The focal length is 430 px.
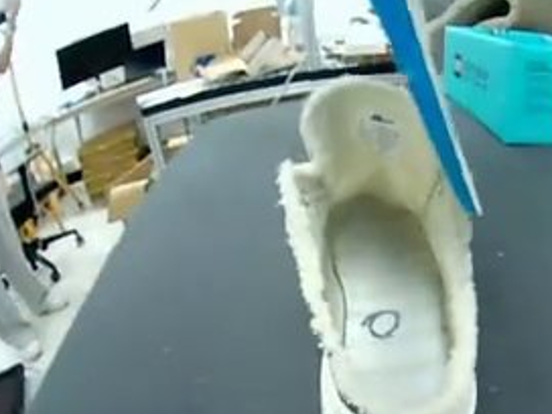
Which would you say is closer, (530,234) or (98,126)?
(530,234)

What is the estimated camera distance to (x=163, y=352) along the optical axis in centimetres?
27.7

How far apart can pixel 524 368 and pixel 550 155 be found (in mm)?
391

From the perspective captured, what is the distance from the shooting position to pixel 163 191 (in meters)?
0.56

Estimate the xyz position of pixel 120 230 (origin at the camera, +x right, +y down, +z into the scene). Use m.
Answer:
(-0.935, 0.082, 2.451)

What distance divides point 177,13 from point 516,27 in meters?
2.41

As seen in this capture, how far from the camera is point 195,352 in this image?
26.9 cm

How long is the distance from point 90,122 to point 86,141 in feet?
0.50

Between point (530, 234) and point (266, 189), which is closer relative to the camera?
point (530, 234)

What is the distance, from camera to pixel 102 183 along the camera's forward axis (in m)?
3.04

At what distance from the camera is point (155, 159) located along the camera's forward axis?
62.56 inches

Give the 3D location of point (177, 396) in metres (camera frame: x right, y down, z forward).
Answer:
(-0.065, 0.109, 0.238)

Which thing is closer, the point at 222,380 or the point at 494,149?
the point at 222,380

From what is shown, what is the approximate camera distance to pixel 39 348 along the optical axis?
5.366 ft

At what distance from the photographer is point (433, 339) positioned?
0.656ft

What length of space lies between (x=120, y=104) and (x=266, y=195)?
10.312 ft

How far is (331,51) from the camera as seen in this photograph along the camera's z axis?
163.0cm

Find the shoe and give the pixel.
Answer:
(380, 305)
